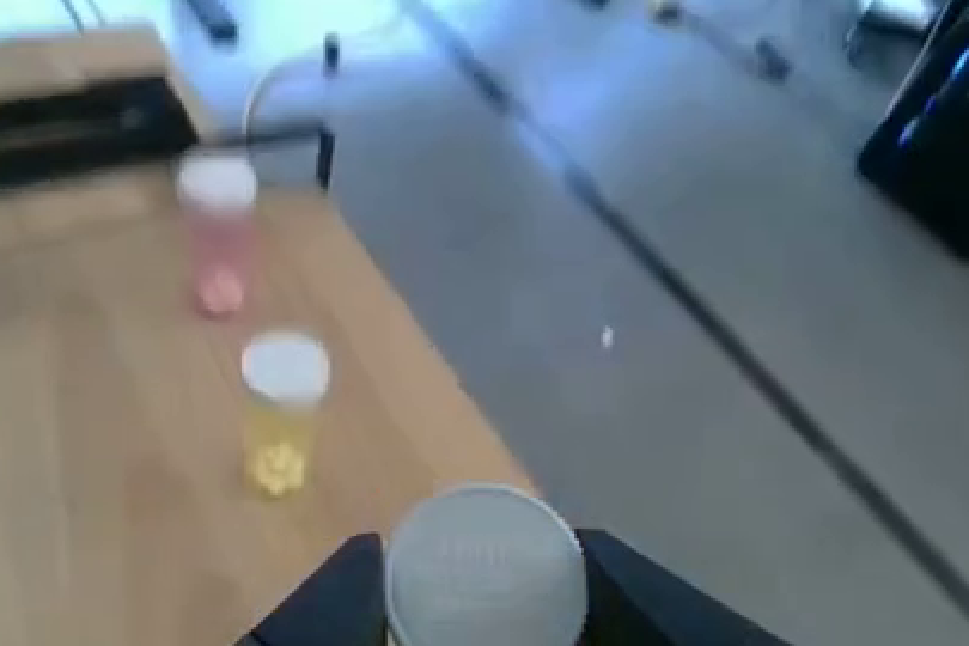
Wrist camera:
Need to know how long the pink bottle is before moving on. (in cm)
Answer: 6.5 cm
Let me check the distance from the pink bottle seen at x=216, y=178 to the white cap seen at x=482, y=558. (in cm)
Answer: 21.7 cm
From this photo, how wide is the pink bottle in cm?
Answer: 2.2 cm
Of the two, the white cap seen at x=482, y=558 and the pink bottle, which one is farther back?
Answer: The pink bottle
